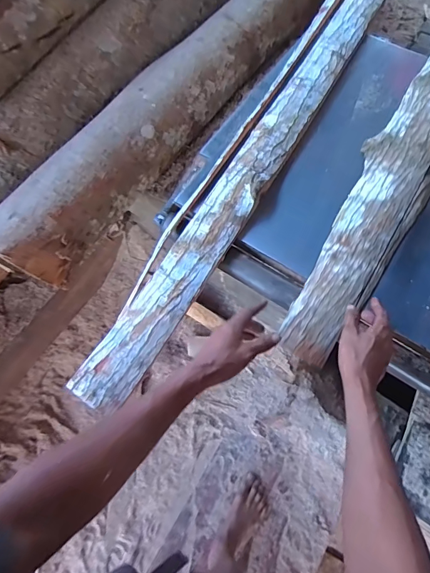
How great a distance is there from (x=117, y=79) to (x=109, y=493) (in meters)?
0.78

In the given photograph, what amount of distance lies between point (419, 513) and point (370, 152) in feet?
2.25

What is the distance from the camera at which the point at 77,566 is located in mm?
1326

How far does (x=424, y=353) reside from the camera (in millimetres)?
612

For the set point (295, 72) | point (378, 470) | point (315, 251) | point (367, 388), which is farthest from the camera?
point (295, 72)

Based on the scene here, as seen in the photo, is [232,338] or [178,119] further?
[178,119]

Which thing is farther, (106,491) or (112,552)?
(112,552)

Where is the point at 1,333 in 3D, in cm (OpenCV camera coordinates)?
(-57.8, 11.0, 121.3)

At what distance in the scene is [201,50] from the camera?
0.81 m

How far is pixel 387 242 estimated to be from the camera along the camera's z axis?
2.153 ft

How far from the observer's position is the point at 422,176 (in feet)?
2.21

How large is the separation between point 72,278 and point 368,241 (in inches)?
36.01

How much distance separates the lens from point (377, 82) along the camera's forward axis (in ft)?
2.58

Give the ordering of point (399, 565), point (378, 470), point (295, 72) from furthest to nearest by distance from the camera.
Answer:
point (295, 72)
point (378, 470)
point (399, 565)

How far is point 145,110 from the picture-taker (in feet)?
2.52

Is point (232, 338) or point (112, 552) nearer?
point (232, 338)

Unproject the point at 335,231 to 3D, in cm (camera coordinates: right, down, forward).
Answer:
(22.5, -10.4, 68.2)

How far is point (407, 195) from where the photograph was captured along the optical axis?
668 mm

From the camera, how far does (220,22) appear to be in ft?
2.69

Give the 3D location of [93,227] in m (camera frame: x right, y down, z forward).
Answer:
(-0.226, -0.122, 0.774)

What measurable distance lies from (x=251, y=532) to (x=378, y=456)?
3.207ft

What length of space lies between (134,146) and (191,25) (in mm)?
391

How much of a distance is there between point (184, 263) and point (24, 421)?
0.99 m
